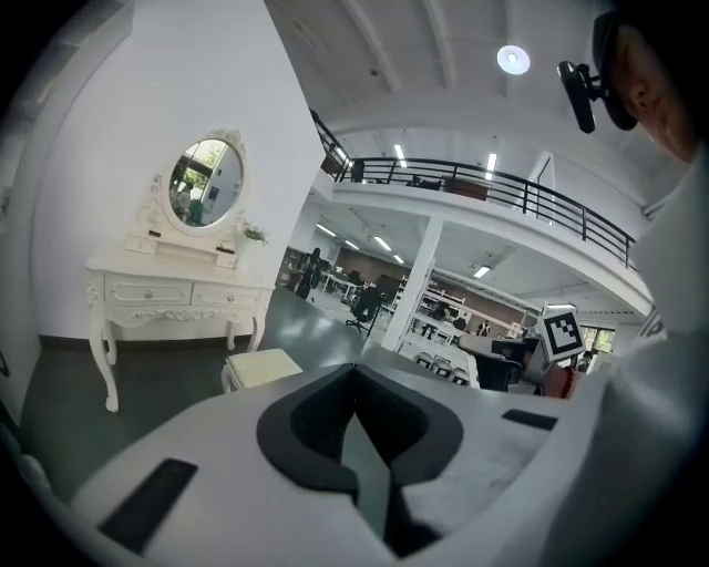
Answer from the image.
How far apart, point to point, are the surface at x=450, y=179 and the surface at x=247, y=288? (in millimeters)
I'd say 3395 millimeters.
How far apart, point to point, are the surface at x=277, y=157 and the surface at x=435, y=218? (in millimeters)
I'd say 2322 millimeters.
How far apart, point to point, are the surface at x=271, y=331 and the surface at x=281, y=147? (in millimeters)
I'd say 1820 millimeters.
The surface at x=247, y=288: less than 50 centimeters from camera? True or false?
false
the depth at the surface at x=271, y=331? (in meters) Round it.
Its depth is about 1.80 meters.
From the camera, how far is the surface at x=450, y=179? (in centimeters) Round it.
Close to 245 centimeters.
